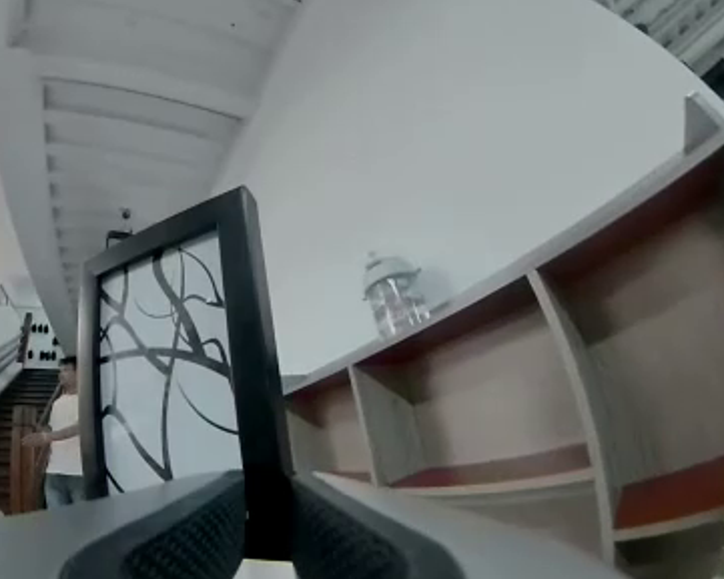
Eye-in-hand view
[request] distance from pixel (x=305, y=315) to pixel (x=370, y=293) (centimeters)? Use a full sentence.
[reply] Pixel (x=305, y=315) and pixel (x=370, y=293) sit about 36.2 centimeters from each other.
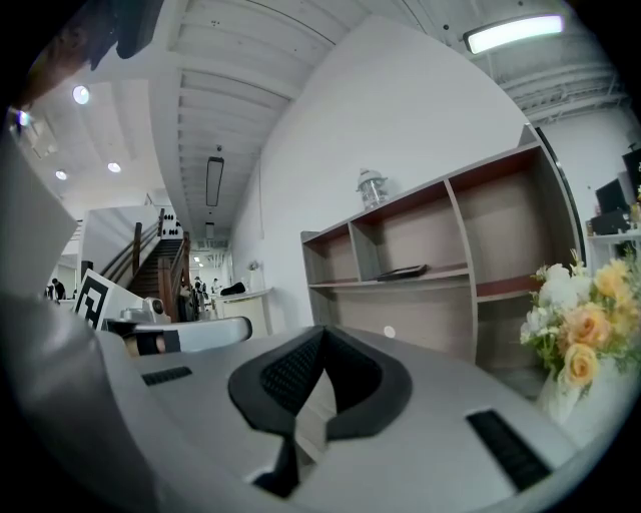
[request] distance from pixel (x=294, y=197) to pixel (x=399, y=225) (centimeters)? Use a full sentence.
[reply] Pixel (x=294, y=197) and pixel (x=399, y=225) sit about 77.5 centimeters from each other.
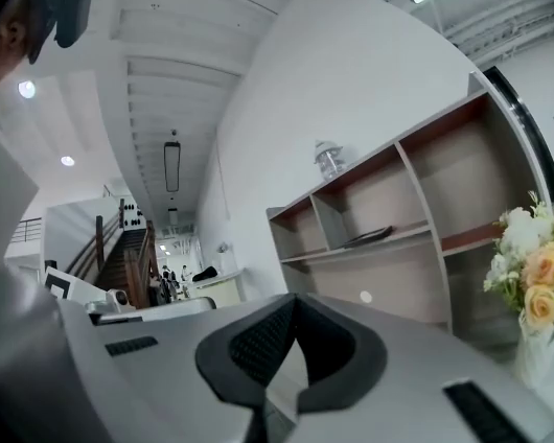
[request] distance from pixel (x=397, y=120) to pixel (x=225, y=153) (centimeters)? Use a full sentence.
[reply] Pixel (x=397, y=120) and pixel (x=225, y=153) sit about 167.1 centimeters from each other.
